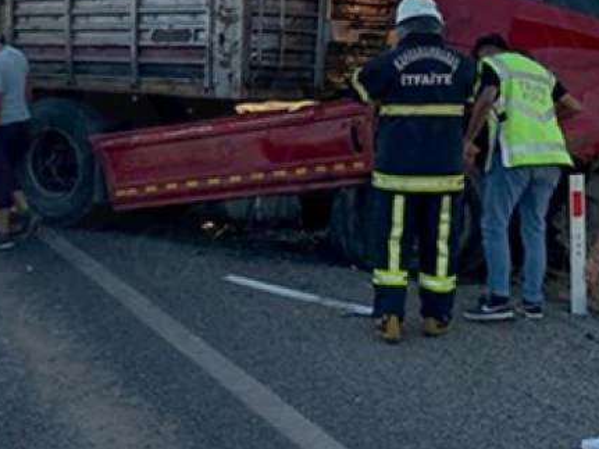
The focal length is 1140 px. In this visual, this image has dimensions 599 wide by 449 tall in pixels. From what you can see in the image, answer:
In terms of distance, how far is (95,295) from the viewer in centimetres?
682

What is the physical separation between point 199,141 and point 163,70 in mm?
693

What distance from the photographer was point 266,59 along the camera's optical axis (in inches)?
317

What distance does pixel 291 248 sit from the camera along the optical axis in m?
8.51

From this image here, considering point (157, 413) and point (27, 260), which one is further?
point (27, 260)

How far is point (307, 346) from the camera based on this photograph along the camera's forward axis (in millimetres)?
5827

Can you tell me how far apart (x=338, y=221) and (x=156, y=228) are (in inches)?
73.4

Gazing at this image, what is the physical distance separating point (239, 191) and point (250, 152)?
11.8 inches

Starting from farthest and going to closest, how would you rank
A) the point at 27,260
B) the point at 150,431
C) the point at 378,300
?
the point at 27,260, the point at 378,300, the point at 150,431

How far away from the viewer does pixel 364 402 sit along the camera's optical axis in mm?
4990

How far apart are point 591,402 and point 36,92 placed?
19.3 feet

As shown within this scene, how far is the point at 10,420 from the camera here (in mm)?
4604

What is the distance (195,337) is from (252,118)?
2.41 metres

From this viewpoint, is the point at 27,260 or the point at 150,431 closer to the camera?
the point at 150,431

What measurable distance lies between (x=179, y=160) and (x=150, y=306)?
6.49 feet

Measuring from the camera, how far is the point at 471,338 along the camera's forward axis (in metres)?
6.16

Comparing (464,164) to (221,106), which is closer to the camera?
(464,164)

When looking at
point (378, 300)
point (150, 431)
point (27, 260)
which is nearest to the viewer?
point (150, 431)

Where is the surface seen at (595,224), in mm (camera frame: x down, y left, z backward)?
(-9, -1769, -7213)

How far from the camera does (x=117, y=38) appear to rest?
28.6 feet

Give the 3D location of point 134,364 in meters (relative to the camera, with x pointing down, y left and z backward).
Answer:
(0.67, 0.79, -5.42)

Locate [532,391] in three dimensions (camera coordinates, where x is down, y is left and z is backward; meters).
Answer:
(0.73, -1.02, -5.30)

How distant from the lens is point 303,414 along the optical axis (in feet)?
15.7
